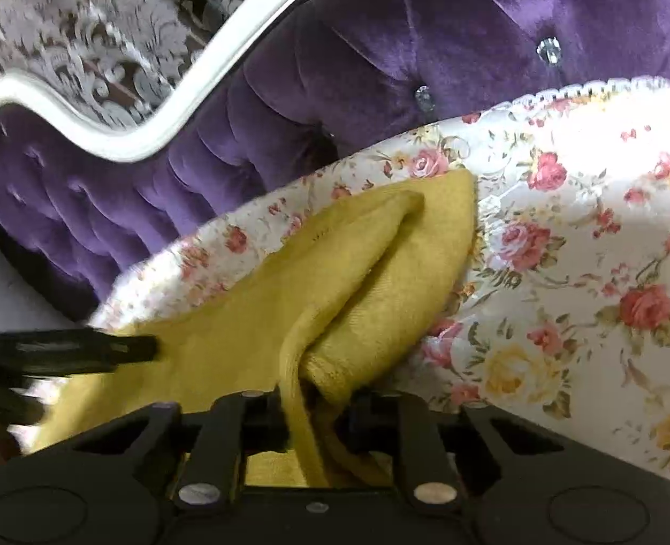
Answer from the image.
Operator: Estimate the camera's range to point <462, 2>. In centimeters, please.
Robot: About 20.4 centimeters
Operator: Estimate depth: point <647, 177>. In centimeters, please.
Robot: About 13.9 centimeters
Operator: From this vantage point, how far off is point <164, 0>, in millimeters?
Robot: About 317 millimeters
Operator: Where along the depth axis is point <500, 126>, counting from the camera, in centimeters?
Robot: About 20.5 centimeters
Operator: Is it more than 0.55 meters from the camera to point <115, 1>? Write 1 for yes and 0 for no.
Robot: 0
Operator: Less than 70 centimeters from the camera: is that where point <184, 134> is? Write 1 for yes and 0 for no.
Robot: 1
